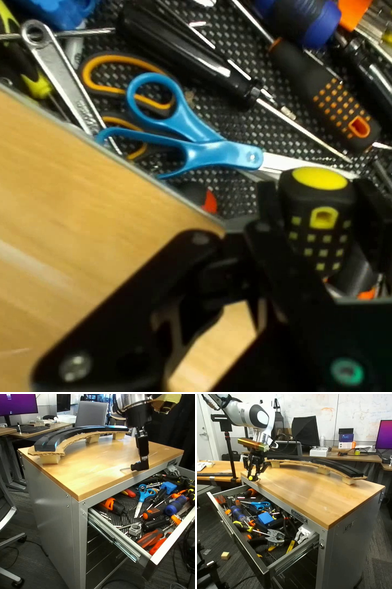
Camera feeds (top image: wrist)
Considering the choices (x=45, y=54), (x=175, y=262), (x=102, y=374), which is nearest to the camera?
(x=102, y=374)

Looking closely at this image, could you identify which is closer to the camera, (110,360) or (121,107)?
(110,360)

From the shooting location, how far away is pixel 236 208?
373 millimetres

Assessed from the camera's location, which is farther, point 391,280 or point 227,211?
point 227,211

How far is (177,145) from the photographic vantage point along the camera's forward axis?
343 mm

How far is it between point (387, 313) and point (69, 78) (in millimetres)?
313

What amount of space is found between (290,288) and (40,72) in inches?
12.14

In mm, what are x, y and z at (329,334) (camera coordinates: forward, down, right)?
(71, 26, 25)

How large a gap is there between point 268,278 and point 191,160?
258 mm

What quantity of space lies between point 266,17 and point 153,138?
14.0cm

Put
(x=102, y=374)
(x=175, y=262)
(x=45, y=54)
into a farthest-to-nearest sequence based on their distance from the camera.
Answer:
(x=45, y=54), (x=175, y=262), (x=102, y=374)

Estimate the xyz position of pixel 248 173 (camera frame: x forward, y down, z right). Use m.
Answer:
(0.364, -0.020, 0.048)

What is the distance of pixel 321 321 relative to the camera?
7.5 centimetres

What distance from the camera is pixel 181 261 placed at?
0.357 ft

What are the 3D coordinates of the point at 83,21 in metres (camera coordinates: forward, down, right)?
(0.340, -0.141, -0.089)

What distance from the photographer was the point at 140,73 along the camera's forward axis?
35.3 cm

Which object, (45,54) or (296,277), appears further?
(45,54)

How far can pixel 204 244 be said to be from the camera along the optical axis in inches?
4.55

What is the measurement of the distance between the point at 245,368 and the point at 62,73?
30.9cm

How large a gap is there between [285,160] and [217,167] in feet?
0.212

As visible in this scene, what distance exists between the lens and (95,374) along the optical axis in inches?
3.03

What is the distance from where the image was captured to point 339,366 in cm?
6.4

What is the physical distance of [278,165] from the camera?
0.364m
